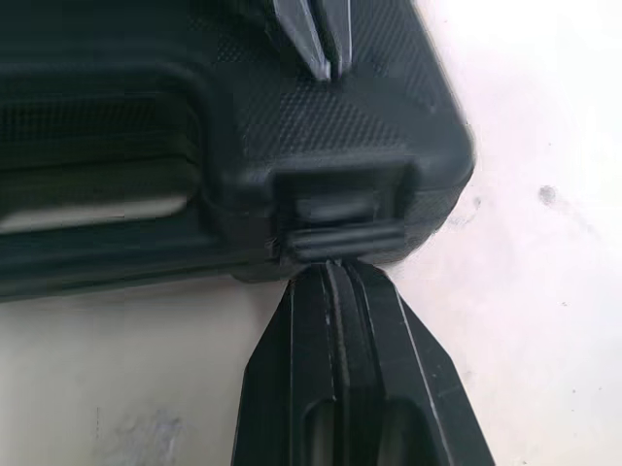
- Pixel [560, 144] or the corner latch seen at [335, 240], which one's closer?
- The corner latch seen at [335, 240]
